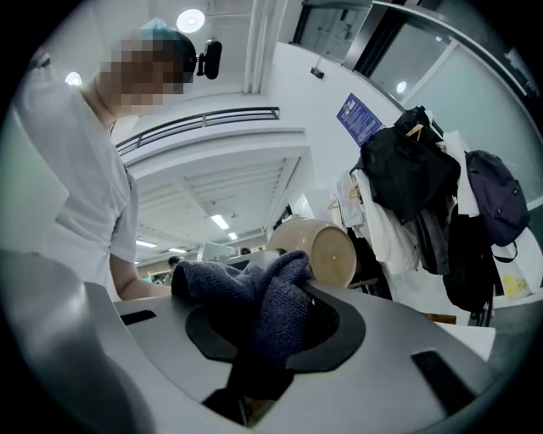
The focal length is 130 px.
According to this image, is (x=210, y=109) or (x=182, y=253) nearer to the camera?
(x=210, y=109)

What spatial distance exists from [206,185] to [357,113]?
2.465 m

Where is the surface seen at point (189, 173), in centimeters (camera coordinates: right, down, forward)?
(-117.6, -57.7, 147.6)

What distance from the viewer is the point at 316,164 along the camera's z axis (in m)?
1.624

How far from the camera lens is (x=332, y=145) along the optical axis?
1.248 meters

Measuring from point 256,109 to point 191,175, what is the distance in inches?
68.70

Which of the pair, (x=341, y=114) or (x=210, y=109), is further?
(x=210, y=109)

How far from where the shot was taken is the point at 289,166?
7.407 feet

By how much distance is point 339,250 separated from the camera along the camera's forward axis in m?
0.124

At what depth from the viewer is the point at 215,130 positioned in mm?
1394

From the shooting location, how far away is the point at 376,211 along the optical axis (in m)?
0.638

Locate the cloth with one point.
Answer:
[255,293]

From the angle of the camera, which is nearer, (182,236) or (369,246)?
(369,246)

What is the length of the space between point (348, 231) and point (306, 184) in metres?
1.150

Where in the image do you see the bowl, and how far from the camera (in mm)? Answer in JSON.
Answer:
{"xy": [326, 251], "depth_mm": 119}

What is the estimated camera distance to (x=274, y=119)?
2.055 metres

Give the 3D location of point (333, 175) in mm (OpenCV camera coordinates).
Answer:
(638, -476, 1374)

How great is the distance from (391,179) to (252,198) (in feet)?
10.109

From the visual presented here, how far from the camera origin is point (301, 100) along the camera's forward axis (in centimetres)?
144.8
